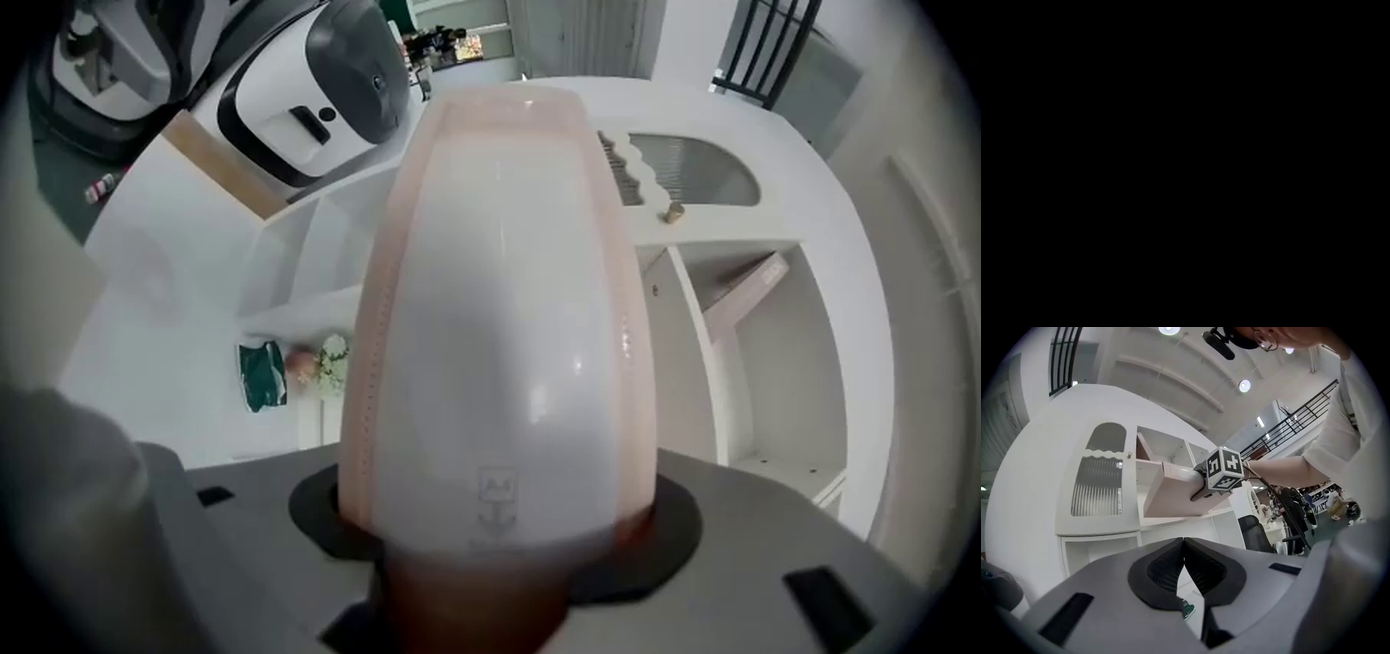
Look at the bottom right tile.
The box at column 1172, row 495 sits 1 foot from the camera.
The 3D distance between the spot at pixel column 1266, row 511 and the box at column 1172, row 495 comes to 7 feet.
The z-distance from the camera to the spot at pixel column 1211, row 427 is 15 feet.
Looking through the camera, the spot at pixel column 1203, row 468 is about 1 foot away.
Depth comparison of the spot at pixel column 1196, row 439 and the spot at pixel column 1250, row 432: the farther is the spot at pixel column 1250, row 432.
